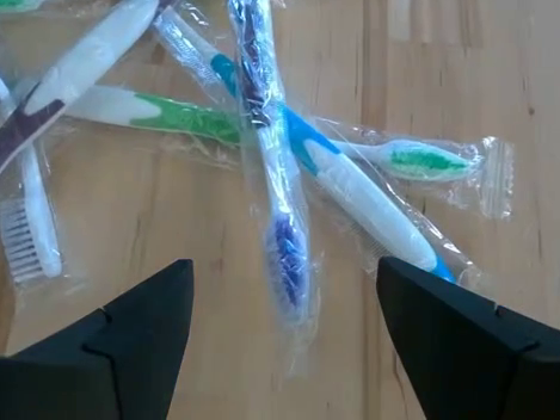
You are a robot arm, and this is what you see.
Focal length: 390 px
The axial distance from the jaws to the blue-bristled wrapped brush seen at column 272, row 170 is 0.031 m.
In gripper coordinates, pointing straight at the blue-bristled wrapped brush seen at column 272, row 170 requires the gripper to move up.
